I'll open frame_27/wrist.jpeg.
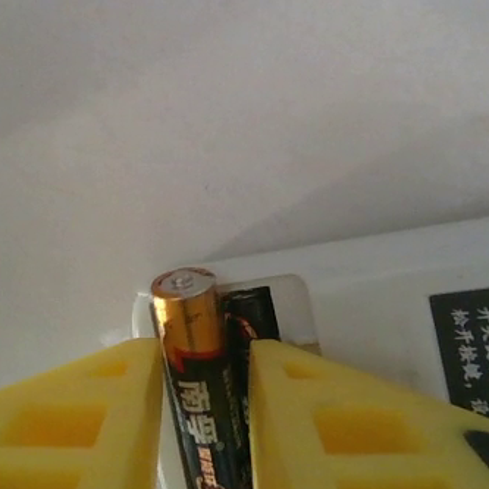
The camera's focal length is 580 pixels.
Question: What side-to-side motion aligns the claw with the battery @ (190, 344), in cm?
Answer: left by 0.3

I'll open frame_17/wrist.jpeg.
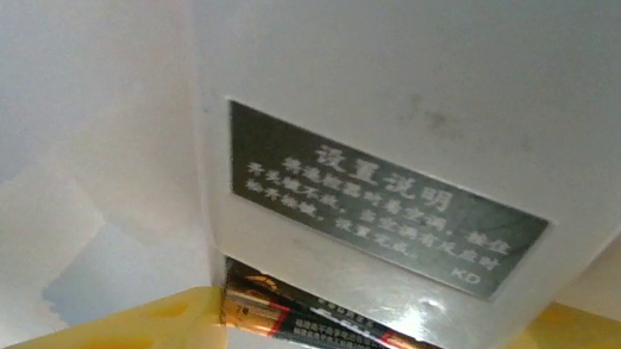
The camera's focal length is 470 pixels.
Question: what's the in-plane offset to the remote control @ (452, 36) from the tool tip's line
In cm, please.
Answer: right by 0.7, up by 6.2

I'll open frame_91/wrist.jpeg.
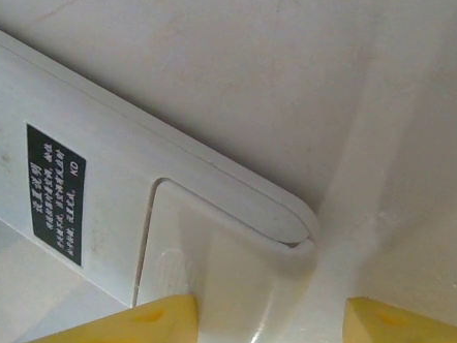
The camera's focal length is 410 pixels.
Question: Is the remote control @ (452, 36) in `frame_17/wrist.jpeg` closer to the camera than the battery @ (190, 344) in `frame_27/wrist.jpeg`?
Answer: Yes.

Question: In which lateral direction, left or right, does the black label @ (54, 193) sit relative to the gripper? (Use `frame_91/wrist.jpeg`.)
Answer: left

